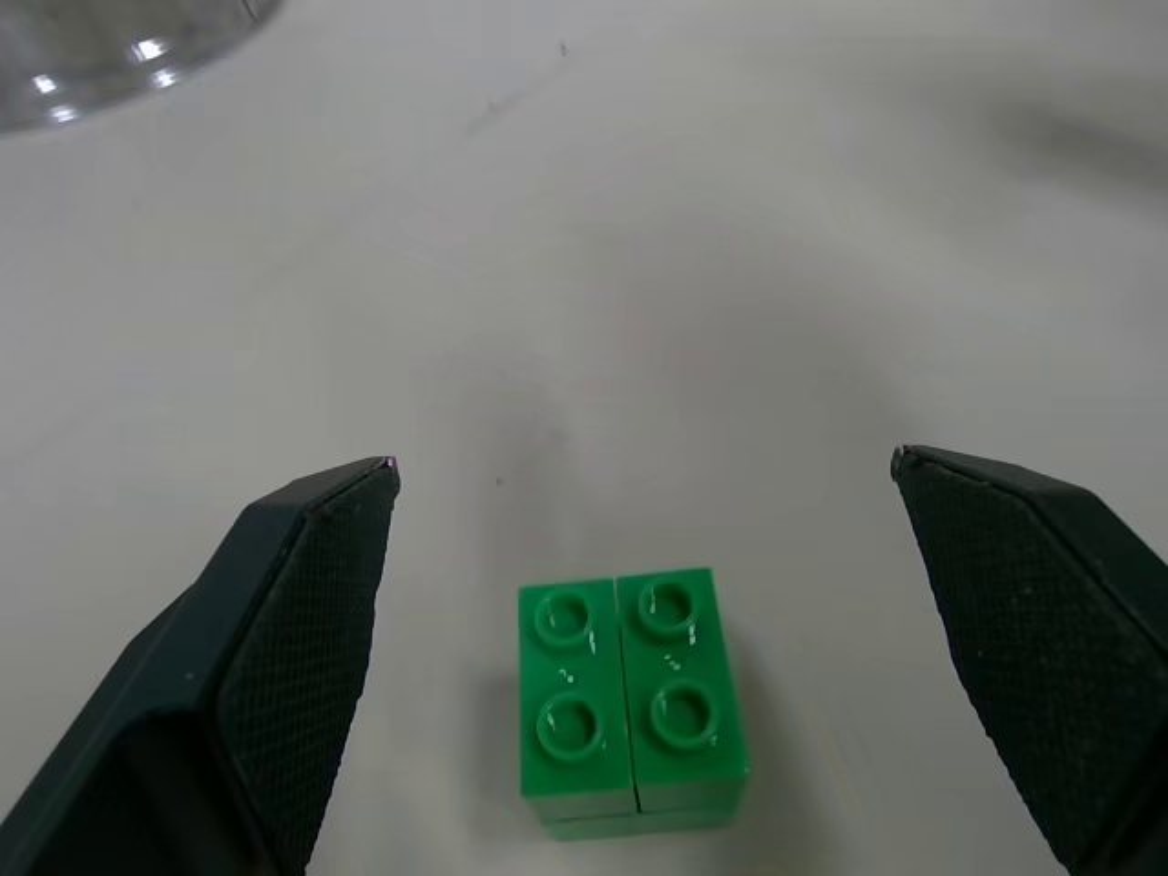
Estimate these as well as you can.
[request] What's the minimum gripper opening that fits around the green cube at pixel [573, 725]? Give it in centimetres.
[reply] 1.6 cm
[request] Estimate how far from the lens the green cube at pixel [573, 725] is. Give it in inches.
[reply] 4.3 in
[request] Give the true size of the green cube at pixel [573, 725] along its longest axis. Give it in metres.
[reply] 0.037 m
